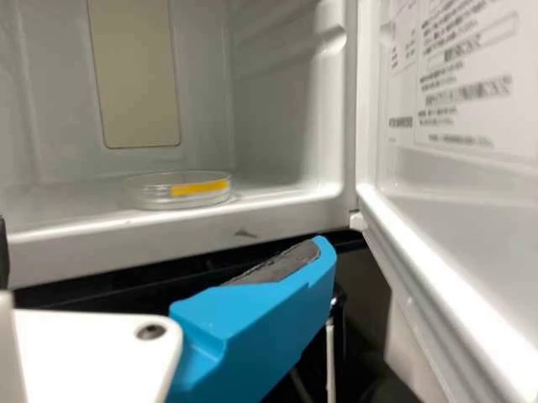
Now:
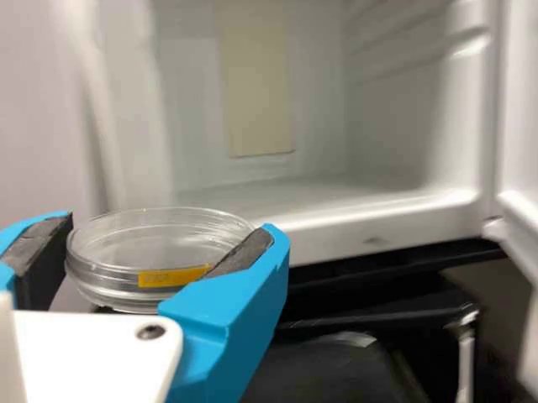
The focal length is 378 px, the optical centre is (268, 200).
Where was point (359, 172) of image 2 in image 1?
[245, 168]
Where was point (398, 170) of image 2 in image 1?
[278, 166]
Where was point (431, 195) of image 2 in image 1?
[302, 188]
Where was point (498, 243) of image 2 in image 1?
[362, 233]
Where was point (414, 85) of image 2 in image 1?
[289, 82]
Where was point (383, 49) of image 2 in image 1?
[263, 45]
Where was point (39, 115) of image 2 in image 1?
out of view
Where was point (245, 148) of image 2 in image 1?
[125, 139]
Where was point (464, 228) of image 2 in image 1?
[330, 220]
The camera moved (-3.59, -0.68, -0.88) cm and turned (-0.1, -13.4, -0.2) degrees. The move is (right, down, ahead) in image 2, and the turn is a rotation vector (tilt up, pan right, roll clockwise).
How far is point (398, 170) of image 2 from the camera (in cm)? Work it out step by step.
Match in image 1: (278, 166)
Lens distortion: small
Without the rotation = (278, 166) rotated by (0.1, 13.4, 0.2) degrees = (369, 164)
Shift in x = 369 - 398 = -29 px
Pixels from centre = 369 - 268 = 101 px
Depth = (focal length * move right - pixels from centre * move ahead) / shift = (378 * (-3.59) - 101 * (-0.88)) / (-29) = (-1357.02 - (-88.88)) / (-29) = -1268.14 / (-29) = 43.7 cm
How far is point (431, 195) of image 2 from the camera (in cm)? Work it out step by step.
Match in image 1: (302, 188)
Lens distortion: small
Without the rotation = (302, 188) rotated by (0.1, 13.4, 0.2) degrees = (395, 187)
Shift in x = 395 - 431 = -36 px
Pixels from centre = 395 - 268 = 127 px
Depth = (focal length * move right - pixels from centre * move ahead) / shift = (378 * (-3.59) - 127 * (-0.88)) / (-36) = (-1357.02 - (-111.76)) / (-36) = -1245.26 / (-36) = 34.6 cm
